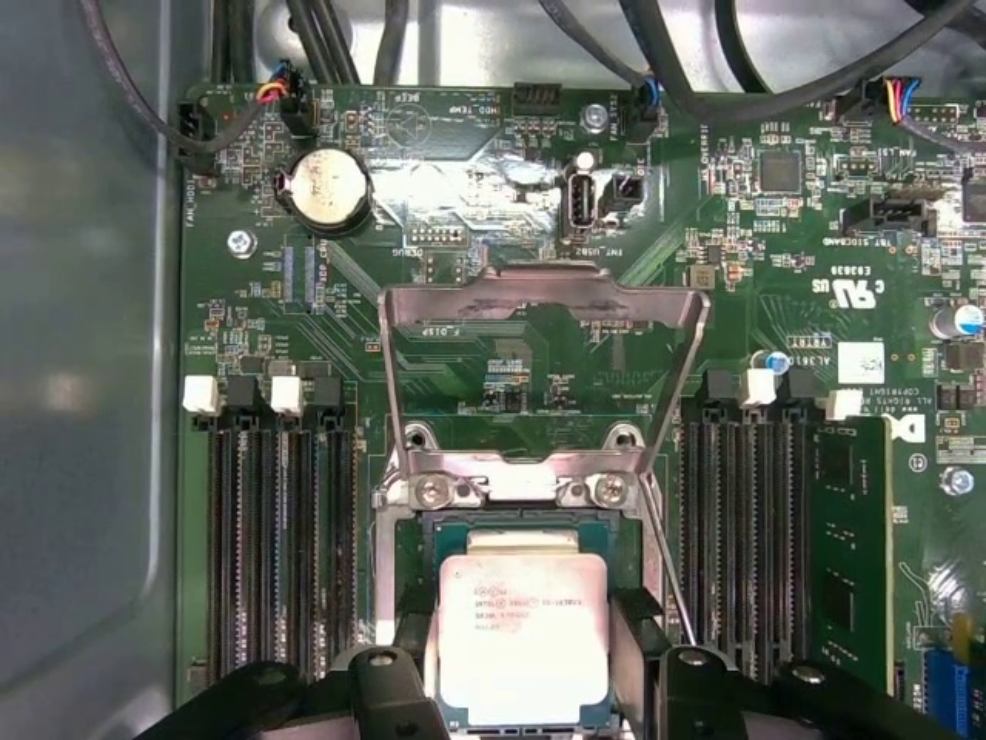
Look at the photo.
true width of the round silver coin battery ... 25 millimeters
